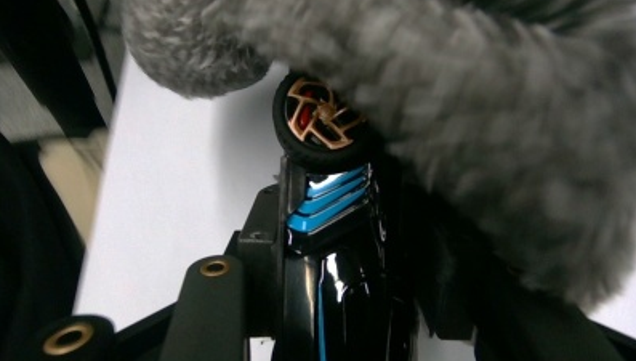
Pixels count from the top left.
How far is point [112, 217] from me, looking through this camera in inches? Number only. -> 6.4
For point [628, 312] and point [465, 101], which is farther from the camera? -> point [628, 312]
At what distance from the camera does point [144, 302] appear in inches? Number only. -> 5.7
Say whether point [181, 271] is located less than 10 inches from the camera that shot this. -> yes
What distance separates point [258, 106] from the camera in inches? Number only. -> 7.5
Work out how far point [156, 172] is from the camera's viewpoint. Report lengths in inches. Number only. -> 6.8
